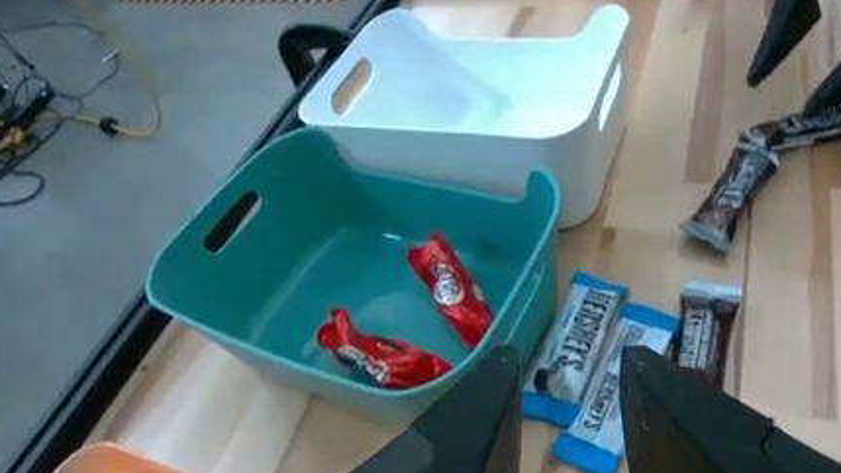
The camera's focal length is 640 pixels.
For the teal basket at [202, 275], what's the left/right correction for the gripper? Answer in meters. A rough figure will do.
left by 0.19 m
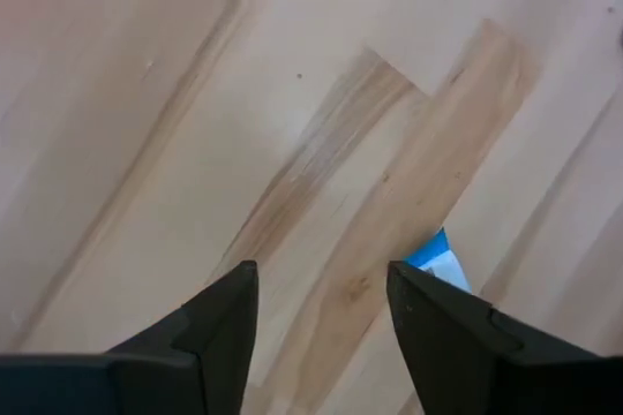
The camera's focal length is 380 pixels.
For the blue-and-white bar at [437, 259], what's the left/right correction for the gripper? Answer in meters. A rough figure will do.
right by 0.06 m
